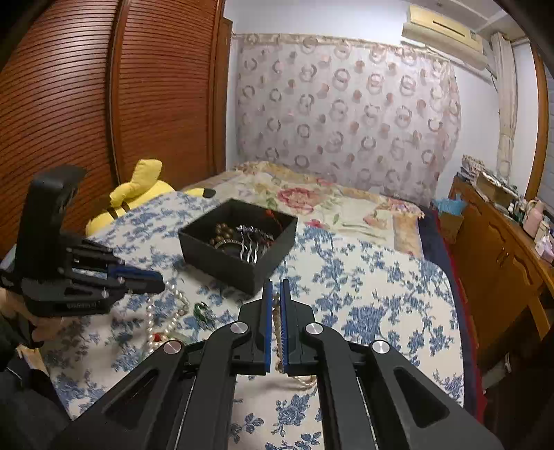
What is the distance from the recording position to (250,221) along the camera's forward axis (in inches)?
14.37

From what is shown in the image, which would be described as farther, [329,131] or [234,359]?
[329,131]

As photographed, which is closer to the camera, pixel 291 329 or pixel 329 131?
pixel 291 329

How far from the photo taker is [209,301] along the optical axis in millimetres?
251

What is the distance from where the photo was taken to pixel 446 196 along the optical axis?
1.635 m

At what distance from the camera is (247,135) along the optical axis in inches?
85.43

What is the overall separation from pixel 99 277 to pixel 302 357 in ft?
0.574

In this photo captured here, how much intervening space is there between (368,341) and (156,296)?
274 mm

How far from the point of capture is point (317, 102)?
174.3 centimetres

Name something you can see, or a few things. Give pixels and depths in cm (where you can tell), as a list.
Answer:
- gold bead chain (277, 322)
- wooden dresser (502, 249)
- wooden wardrobe (104, 104)
- yellow plush toy (138, 194): 64.6 cm

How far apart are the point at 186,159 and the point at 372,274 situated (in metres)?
1.215

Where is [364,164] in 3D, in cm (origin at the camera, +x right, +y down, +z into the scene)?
(86.5, -67.2, 187.8)

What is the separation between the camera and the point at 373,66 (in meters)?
1.353

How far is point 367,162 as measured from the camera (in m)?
1.860

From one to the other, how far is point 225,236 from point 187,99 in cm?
109.5

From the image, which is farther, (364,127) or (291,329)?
(364,127)

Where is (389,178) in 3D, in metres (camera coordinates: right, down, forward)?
(1.111, -0.541, 1.834)

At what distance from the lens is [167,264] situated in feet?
0.980
